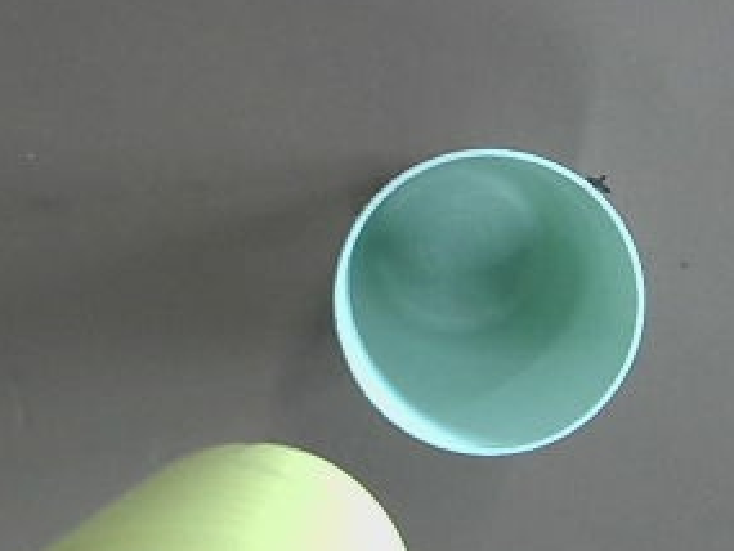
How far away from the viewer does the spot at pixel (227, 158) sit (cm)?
36.8 cm
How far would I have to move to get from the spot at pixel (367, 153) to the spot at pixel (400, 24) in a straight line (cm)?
4.1 cm
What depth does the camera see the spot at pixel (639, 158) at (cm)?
37.1 cm
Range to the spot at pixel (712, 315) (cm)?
38.2 cm
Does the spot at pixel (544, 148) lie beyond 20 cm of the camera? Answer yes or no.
Yes
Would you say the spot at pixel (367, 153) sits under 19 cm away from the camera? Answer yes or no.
No
